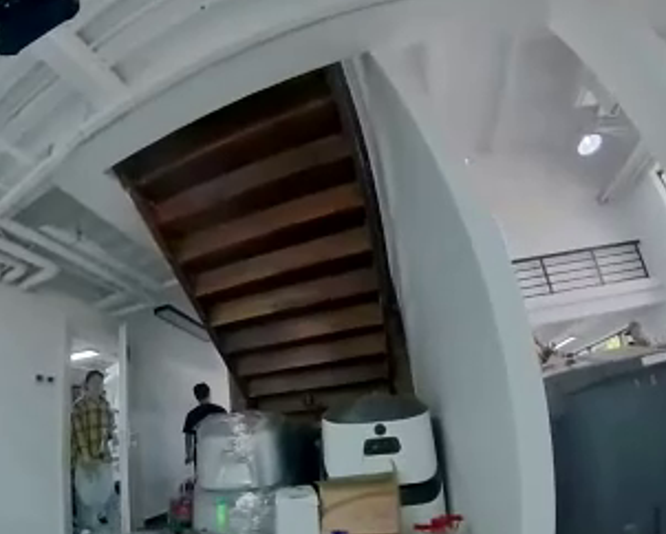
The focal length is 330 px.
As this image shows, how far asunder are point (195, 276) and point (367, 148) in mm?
1346

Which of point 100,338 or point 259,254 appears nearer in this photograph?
point 259,254

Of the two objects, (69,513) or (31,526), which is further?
(69,513)

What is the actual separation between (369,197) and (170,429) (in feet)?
10.369

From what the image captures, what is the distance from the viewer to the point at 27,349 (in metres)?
1.754

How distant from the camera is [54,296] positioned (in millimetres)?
2187

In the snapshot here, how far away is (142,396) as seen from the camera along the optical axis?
9.468 ft

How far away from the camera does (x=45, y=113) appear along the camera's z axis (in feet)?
4.216

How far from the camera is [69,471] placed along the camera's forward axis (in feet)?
5.534

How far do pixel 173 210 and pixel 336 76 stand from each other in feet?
3.653

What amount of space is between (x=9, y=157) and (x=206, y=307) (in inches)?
62.85

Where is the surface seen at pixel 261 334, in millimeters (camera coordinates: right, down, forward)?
(-510, 485, 2418)

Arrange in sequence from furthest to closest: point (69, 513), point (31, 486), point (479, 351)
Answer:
1. point (69, 513)
2. point (31, 486)
3. point (479, 351)

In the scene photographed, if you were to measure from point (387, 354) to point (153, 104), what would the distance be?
2119 mm

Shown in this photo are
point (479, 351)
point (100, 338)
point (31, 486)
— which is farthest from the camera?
point (100, 338)

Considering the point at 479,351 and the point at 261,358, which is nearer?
the point at 479,351

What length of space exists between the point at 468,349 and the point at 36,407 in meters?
2.770

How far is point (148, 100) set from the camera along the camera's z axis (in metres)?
1.304

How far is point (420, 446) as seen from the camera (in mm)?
1415

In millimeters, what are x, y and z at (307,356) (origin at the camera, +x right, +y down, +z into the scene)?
(-170, 665, 2520)

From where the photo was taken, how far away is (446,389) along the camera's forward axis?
1.563 metres

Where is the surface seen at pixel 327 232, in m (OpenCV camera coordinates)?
(-0.030, -0.203, 2.118)

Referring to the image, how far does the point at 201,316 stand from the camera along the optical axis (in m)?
2.197
